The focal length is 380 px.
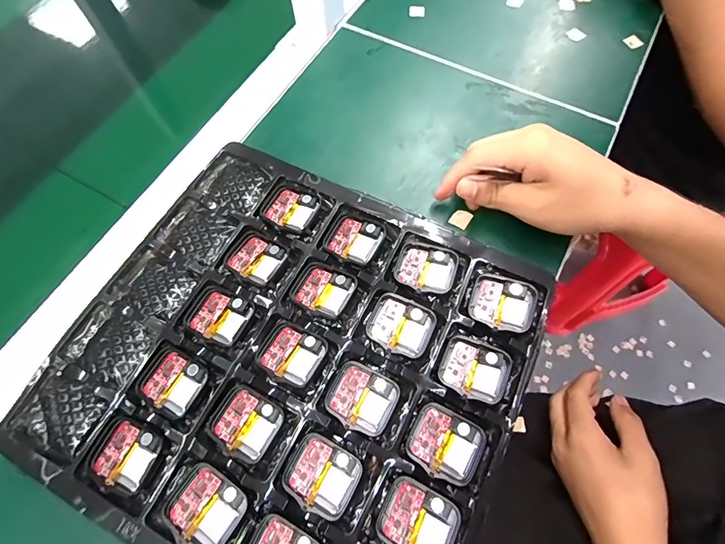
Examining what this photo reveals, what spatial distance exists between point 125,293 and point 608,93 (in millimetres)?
461

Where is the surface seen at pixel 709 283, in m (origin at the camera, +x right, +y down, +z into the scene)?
(0.268, 0.009, 0.296)

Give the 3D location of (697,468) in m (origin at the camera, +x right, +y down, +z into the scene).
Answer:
(0.301, 0.177, 0.344)

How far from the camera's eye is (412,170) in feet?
1.12

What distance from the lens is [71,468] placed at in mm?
237

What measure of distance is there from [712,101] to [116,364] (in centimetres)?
57.7

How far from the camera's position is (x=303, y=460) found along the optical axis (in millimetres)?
235

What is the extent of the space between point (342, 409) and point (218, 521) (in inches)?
3.66

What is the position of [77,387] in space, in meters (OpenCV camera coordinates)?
(-0.189, 0.076, 0.254)

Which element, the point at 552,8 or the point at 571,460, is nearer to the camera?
the point at 571,460

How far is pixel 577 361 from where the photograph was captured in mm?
963

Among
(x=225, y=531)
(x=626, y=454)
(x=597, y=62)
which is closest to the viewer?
(x=225, y=531)

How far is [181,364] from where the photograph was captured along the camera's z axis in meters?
0.26

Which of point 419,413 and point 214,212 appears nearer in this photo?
point 419,413

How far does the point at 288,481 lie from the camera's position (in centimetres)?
22.9

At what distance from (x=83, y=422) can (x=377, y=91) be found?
361 mm

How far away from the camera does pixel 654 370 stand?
95.7 centimetres

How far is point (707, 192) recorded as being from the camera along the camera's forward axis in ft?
1.68

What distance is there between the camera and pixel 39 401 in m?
0.25

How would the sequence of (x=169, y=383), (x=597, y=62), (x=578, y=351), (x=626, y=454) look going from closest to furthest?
1. (x=169, y=383)
2. (x=626, y=454)
3. (x=597, y=62)
4. (x=578, y=351)

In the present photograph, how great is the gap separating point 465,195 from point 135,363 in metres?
0.27

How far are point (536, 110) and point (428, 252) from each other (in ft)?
0.65

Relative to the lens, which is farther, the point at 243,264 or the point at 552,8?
the point at 552,8
